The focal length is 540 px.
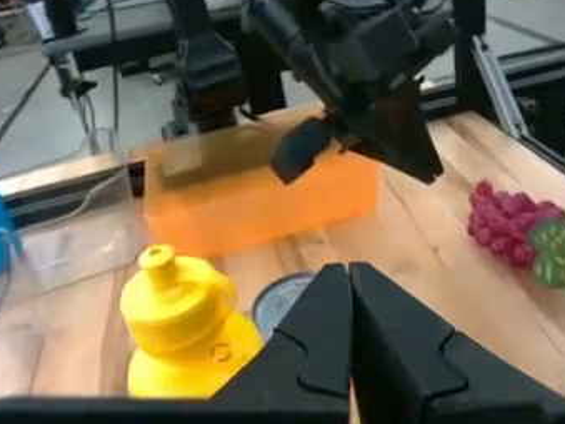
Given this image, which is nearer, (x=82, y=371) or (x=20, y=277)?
(x=82, y=371)

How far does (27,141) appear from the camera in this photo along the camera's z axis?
3.42 metres

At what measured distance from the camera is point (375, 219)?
0.59 metres

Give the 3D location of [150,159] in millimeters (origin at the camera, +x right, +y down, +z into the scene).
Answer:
(-163, -65, 673)

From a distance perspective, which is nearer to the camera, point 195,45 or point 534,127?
point 195,45

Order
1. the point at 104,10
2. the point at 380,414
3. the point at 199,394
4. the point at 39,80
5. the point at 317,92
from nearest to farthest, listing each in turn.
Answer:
the point at 380,414, the point at 199,394, the point at 317,92, the point at 104,10, the point at 39,80

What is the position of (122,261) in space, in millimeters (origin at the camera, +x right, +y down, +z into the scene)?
(-178, 54, 611)

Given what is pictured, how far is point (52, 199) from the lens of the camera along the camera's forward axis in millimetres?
750

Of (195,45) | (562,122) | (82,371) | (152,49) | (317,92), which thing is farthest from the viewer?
(152,49)

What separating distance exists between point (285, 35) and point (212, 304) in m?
0.25

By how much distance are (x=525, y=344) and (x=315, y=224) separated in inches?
9.95

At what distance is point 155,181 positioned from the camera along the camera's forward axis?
0.63 m

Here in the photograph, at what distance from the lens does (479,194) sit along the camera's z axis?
52.0cm

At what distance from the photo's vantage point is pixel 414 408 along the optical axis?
0.07 meters

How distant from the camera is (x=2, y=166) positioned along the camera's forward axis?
124.00 inches

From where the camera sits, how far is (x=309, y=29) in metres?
0.41

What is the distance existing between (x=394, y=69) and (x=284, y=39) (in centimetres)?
9.0

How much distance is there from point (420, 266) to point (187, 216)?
23.7 cm

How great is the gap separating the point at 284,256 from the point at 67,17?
726 millimetres

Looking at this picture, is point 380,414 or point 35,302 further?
point 35,302

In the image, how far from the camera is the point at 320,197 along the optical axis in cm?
57.8

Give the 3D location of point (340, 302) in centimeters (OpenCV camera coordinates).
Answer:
(0.9, 1.4, 8.6)

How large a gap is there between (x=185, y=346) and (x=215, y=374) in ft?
0.07
